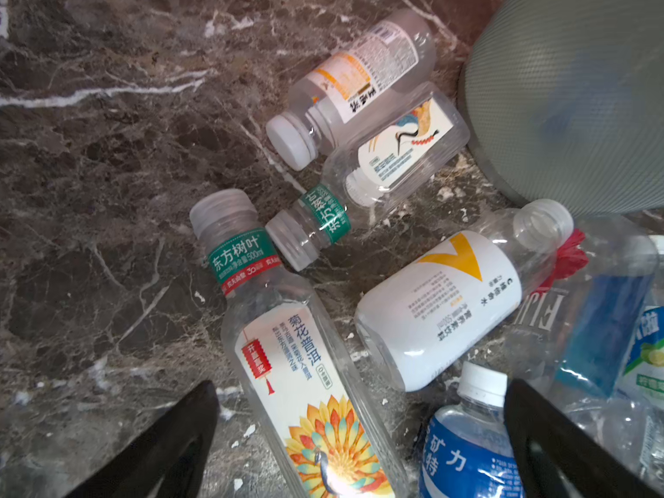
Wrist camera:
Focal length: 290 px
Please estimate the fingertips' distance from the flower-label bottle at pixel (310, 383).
0.080 m.
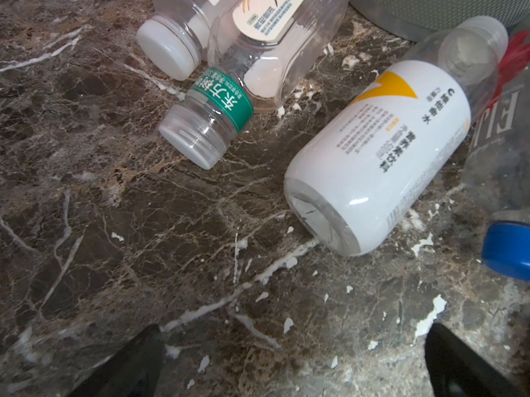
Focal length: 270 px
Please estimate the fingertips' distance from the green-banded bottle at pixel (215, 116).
0.121 m.
